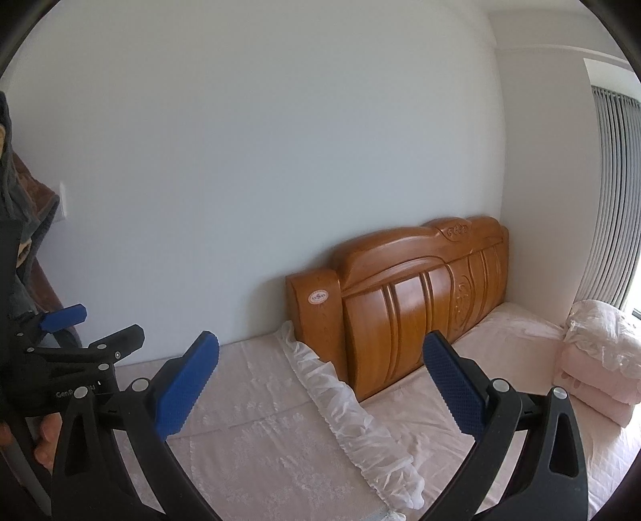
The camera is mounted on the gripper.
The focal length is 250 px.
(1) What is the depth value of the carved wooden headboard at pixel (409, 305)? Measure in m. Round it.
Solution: 0.81 m.
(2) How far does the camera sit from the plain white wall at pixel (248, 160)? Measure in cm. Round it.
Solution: 57 cm.
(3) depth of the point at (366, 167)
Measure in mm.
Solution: 736 mm.
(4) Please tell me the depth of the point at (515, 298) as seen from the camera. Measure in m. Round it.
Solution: 1.30 m.
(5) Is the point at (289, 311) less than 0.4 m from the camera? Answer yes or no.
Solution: No.
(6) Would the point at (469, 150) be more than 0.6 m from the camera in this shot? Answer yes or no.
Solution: Yes.
